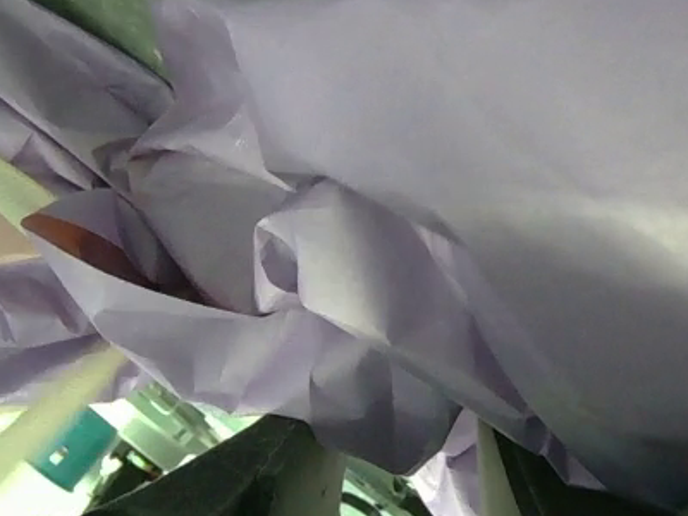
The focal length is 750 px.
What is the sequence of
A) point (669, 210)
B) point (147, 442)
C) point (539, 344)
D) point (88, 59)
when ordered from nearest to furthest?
point (669, 210) < point (539, 344) < point (88, 59) < point (147, 442)

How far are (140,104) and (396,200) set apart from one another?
0.060m

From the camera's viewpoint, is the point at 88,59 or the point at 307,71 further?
the point at 88,59

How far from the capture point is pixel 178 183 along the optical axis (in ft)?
0.381

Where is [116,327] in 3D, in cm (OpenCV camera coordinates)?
(-3.5, 1.1, 12.0)

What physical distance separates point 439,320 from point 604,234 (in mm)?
29

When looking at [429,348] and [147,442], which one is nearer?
[429,348]

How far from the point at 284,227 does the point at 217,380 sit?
1.43 inches

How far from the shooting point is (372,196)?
0.088 metres

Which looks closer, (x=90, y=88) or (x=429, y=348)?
(x=429, y=348)

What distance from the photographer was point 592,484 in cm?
8.4

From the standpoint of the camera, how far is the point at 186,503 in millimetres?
79

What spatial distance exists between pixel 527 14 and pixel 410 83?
0.049 ft

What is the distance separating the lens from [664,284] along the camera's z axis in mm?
63

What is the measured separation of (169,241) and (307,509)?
0.046 meters

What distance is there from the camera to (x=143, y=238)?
0.124 metres

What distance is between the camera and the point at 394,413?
107 millimetres

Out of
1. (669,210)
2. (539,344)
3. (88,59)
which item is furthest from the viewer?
(88,59)

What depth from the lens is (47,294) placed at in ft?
0.480

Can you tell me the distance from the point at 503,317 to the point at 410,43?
0.031 m

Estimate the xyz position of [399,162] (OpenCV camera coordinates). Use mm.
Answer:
(6, -10, 80)

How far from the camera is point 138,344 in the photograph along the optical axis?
0.393ft

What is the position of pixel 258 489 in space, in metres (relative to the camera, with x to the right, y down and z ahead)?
(-0.009, 0.026, 0.083)
